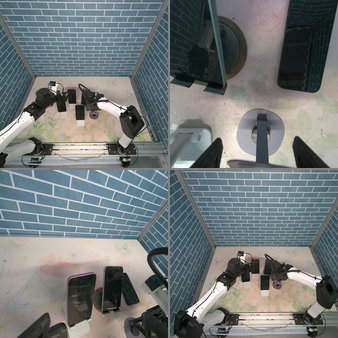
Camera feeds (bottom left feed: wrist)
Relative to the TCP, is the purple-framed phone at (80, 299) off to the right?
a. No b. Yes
a
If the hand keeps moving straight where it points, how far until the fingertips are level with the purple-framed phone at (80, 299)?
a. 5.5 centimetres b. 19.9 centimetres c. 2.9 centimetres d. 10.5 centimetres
d
